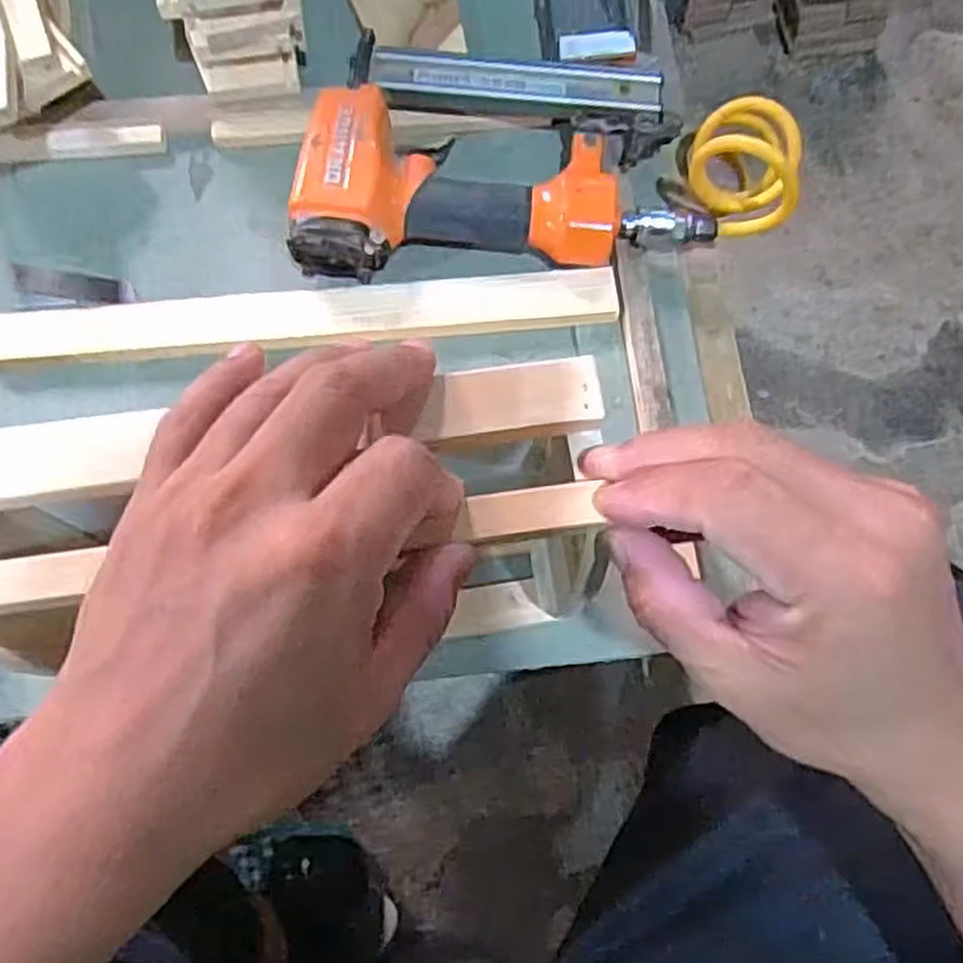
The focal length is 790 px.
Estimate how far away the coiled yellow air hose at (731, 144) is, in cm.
48.4
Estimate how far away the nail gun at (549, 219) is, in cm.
50.4
